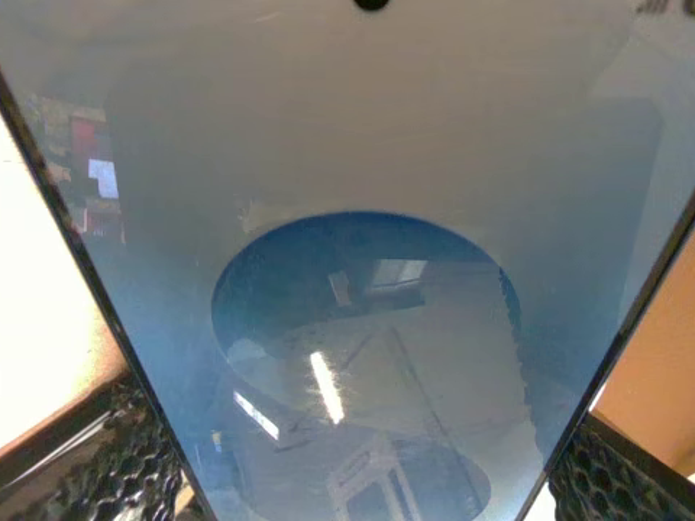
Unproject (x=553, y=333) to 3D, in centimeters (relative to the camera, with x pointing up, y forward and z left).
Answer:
(-1.2, 7.4, -3.3)

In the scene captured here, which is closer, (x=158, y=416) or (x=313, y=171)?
(x=313, y=171)

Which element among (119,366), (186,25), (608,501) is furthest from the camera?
(119,366)

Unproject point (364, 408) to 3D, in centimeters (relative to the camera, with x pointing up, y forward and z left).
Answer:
(-2.7, 8.6, -0.3)

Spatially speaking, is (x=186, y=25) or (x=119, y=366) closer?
(x=186, y=25)

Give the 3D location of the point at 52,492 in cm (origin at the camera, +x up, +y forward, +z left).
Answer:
(-3.3, 6.8, 4.1)

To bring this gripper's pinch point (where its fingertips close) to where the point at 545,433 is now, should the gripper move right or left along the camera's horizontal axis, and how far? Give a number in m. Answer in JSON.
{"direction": "right", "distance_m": 0.033}

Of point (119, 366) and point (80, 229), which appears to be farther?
point (119, 366)

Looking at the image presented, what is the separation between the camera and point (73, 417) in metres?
0.454

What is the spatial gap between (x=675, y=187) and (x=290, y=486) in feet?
0.296

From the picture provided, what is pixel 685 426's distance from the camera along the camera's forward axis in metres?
0.825

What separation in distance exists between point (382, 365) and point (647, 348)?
0.914m

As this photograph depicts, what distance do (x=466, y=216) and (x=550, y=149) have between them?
0.045 ft

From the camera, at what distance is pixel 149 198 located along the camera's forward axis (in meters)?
0.066

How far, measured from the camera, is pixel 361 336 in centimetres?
7.7

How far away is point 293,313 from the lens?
0.246 ft

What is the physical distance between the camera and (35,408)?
15.23 inches

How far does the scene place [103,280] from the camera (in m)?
0.073

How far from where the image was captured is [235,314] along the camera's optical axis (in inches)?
2.98

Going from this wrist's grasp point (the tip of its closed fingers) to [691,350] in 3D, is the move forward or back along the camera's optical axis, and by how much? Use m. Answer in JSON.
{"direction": "forward", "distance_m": 0.682}

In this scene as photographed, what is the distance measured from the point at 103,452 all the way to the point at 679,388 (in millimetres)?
989

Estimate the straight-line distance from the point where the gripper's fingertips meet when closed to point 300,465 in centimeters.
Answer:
1.6

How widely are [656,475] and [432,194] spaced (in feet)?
0.169

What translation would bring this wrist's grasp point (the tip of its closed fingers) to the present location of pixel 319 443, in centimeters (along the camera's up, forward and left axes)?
(-0.2, -0.3, 1.0)

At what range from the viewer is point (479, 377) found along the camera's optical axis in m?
0.080

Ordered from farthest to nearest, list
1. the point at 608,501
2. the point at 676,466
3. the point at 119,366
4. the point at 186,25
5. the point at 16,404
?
the point at 676,466 → the point at 119,366 → the point at 16,404 → the point at 608,501 → the point at 186,25

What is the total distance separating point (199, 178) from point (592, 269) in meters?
0.057
